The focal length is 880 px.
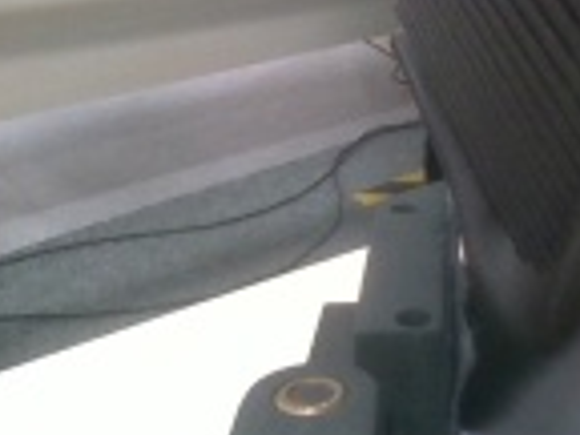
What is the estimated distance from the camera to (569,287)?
6.7cm

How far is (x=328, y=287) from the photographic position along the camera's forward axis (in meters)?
0.455

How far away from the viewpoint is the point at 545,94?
0.064m

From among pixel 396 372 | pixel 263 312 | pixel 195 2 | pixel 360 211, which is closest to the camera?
pixel 396 372

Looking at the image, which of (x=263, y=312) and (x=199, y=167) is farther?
(x=199, y=167)

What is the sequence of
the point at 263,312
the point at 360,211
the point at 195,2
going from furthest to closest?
the point at 360,211
the point at 195,2
the point at 263,312

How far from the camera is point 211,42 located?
5.143 feet

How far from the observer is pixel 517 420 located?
0.084m

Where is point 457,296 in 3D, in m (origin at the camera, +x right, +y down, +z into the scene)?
(0.017, 0.008, 0.089)

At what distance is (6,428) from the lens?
380mm

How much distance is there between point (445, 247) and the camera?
3.74 inches

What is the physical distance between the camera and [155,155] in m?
1.760

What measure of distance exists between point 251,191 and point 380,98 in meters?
0.424

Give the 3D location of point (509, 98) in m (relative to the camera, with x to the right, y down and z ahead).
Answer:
(0.019, -0.010, 0.072)

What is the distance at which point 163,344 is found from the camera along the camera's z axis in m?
0.419

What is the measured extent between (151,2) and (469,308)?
1.449 metres

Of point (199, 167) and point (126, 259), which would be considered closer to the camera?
point (126, 259)

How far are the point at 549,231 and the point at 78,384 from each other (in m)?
0.357

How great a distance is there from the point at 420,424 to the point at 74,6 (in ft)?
4.643

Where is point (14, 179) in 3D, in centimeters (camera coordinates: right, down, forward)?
(-47.7, -6.9, 165.9)

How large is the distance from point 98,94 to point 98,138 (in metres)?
0.269

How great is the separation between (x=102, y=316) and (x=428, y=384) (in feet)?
4.581
